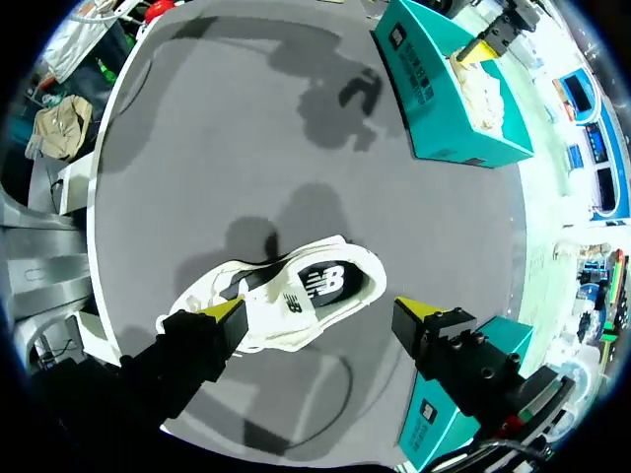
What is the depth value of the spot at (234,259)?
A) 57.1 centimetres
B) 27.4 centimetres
B
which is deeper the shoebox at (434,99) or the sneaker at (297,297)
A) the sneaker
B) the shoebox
B
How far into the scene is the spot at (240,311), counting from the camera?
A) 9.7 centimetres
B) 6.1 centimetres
A
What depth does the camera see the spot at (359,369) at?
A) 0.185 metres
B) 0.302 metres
B
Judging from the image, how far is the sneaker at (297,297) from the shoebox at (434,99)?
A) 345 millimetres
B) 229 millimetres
A
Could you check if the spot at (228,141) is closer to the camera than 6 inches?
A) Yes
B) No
B
